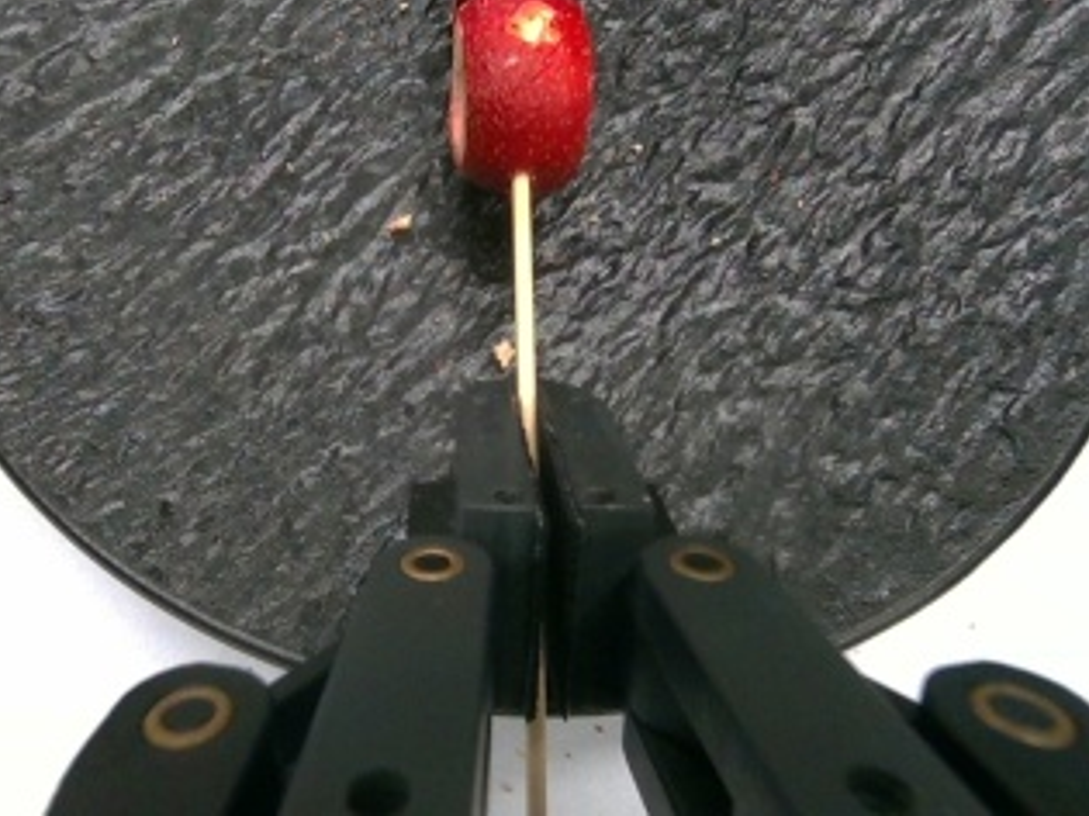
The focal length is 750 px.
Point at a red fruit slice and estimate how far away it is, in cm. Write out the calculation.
Location: (520, 115)
Opposite edges: (451, 89), (592, 89)
Apparent span = 592 - 451 = 141 px
Real span ≈ 1.9 cm
Depth = focal length × real span / apparent span = 750 × 1.9 / 141 = 10.1 cm
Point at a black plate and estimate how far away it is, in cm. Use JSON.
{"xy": [845, 254], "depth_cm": 12.7}
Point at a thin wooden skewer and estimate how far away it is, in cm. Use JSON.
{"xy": [523, 316], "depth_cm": 9.7}
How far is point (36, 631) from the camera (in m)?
0.119
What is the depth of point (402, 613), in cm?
6.5
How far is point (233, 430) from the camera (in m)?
0.112
